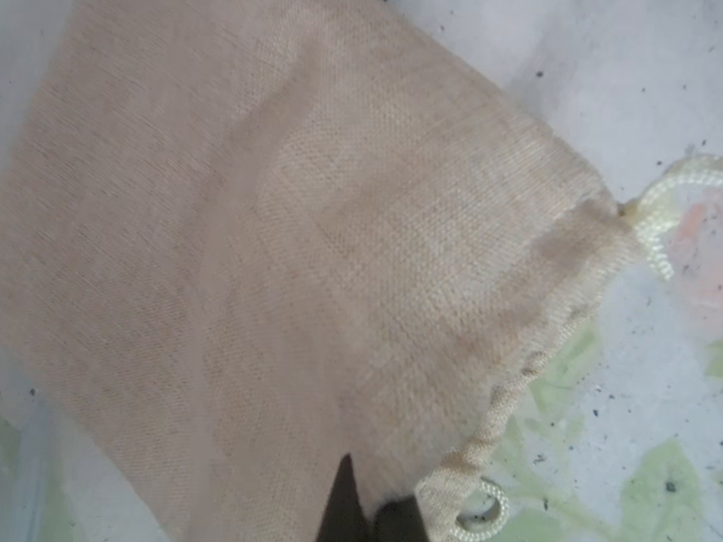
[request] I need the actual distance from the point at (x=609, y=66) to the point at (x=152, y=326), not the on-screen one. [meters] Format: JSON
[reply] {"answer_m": 0.196}
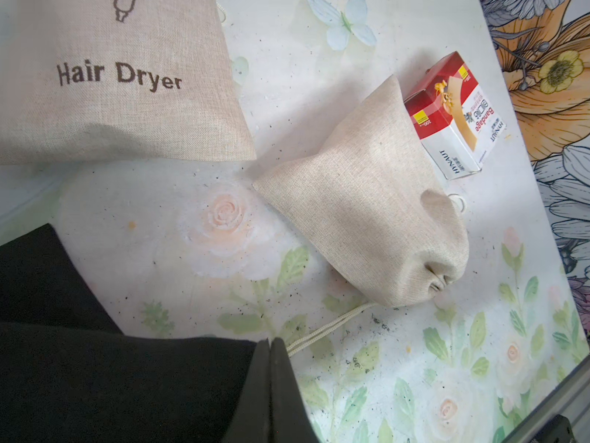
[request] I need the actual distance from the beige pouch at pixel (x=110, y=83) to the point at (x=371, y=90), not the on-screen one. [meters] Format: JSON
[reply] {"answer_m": 0.321}
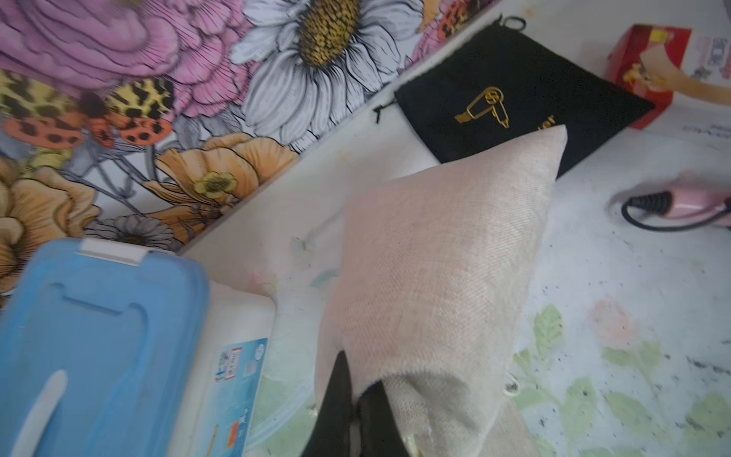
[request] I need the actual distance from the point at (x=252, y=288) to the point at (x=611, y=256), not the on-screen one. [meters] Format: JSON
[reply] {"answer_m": 0.477}
